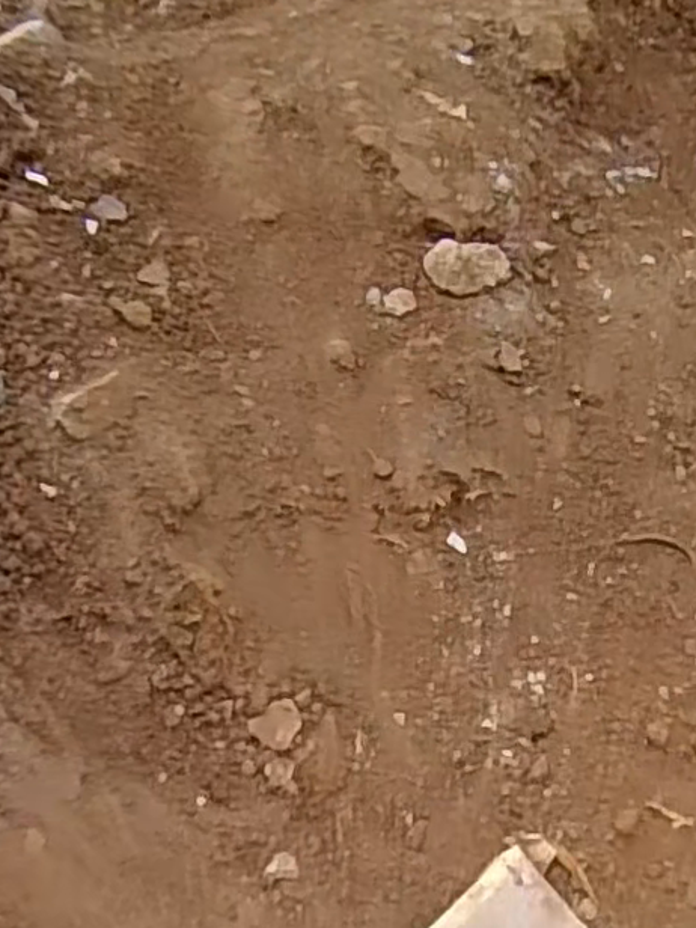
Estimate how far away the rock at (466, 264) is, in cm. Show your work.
Edge pixels: (422, 265), (512, 274)
Actual span ≈ 8.0 cm
Span in the image = √((512 − 422)² + (274 − 265)²) = 90 px
Focal length ≈ 920 px
Depth = focal length × actual span / span in the image = 920 × 8.0 / 90 = 81.8 cm
